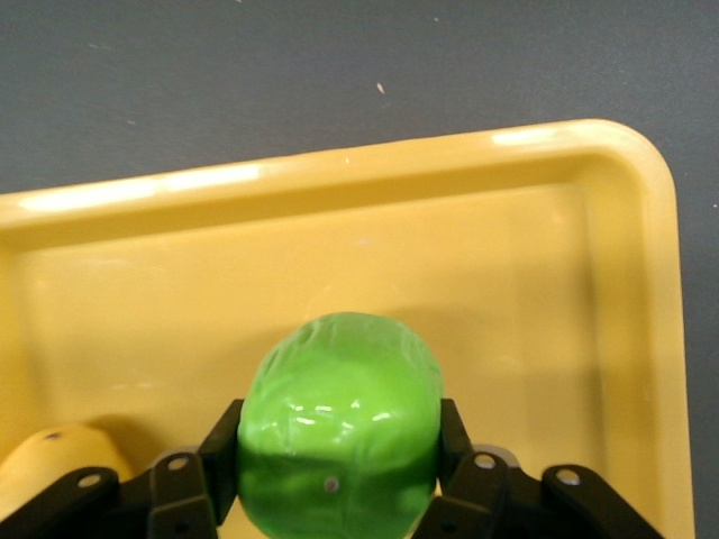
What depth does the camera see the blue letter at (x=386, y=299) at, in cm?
Not found
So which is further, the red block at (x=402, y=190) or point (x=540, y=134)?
Not in frame
